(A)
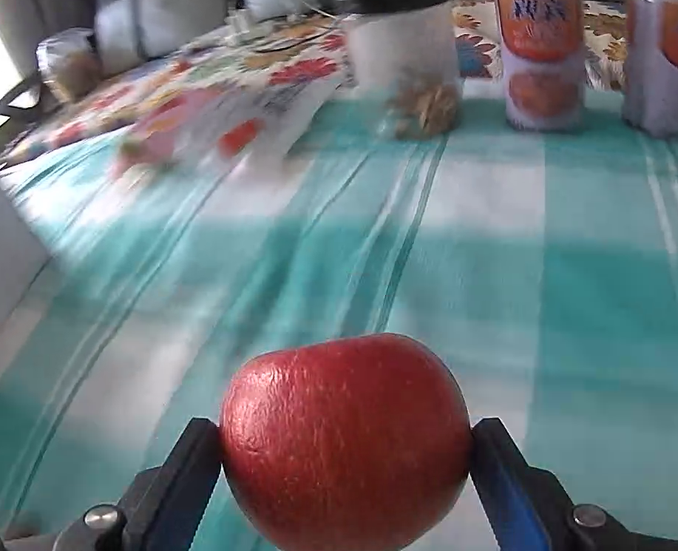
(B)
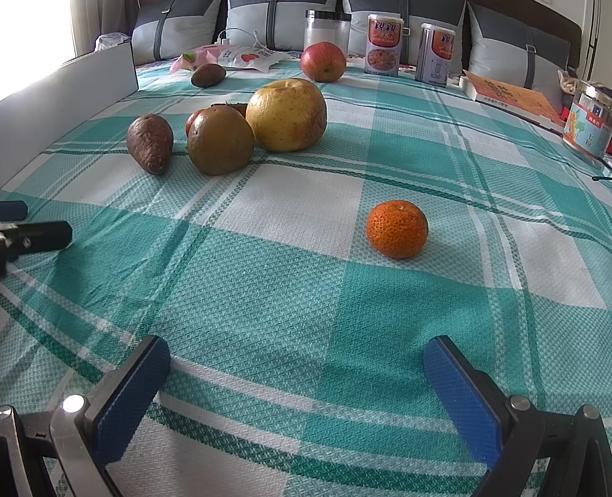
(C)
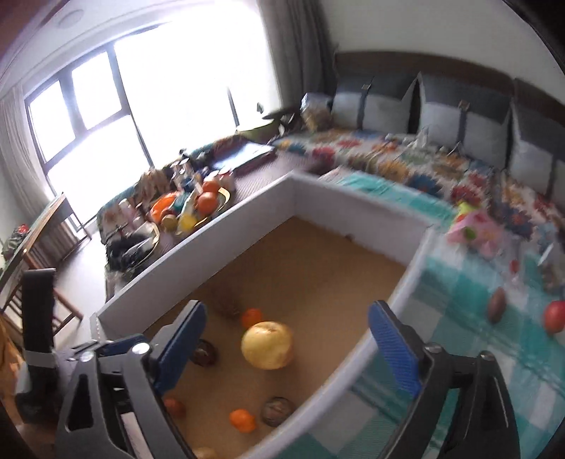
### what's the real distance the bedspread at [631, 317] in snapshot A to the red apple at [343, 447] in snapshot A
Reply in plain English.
A string stretched from the bedspread at [631, 317] in snapshot A to the red apple at [343, 447] in snapshot A would measure 6.6 inches.

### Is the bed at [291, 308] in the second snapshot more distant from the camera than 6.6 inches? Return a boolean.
false

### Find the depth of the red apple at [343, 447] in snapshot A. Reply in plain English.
From the look of it, the red apple at [343, 447] in snapshot A is 3.4 inches from the camera.

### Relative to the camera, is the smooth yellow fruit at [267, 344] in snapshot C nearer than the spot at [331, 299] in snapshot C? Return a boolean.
true

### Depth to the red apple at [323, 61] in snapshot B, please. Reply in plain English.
The distance from the camera to the red apple at [323, 61] in snapshot B is 14.5 inches.

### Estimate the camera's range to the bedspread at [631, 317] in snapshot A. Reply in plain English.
The bedspread at [631, 317] in snapshot A has a depth from the camera of 7.2 inches.

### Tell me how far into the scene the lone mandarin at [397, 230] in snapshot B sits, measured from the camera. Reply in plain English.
In camera coordinates, the lone mandarin at [397, 230] in snapshot B has a depth of 5.3 inches.

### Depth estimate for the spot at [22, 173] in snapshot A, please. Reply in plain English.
The spot at [22, 173] in snapshot A appears at a camera distance of 24.1 inches.

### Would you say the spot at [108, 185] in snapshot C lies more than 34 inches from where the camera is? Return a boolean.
true

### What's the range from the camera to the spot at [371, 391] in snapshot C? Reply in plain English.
The distance from the camera to the spot at [371, 391] in snapshot C is 8.0 inches.

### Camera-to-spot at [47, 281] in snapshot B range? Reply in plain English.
The camera is separated from the spot at [47, 281] in snapshot B by 4.8 inches.

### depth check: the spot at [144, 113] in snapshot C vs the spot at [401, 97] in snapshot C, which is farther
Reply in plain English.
In terms of distance to the camera, between the spot at [144, 113] in snapshot C and the spot at [401, 97] in snapshot C the larger belongs to the spot at [144, 113] in snapshot C.

